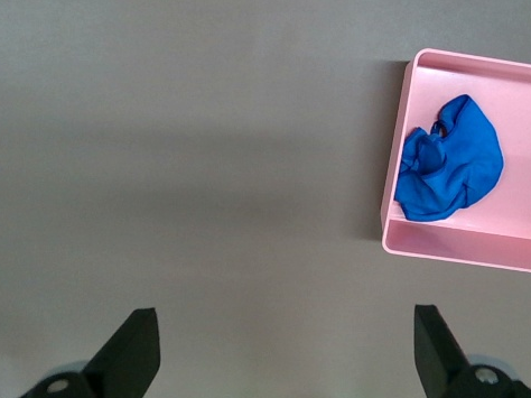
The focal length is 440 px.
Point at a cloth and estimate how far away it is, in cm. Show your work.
Location: (450, 168)
Edge pixels: (398, 200), (493, 129)
Span in the image = sqrt((493 - 398)^2 + (200 - 129)^2) = 119 px
True span ≈ 15.9 cm
Depth = focal length * true span / span in the image = 440 * 15.9 / 119 = 58.8 cm
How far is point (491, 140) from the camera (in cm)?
58.1
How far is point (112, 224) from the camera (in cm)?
63.4
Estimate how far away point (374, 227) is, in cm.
62.3
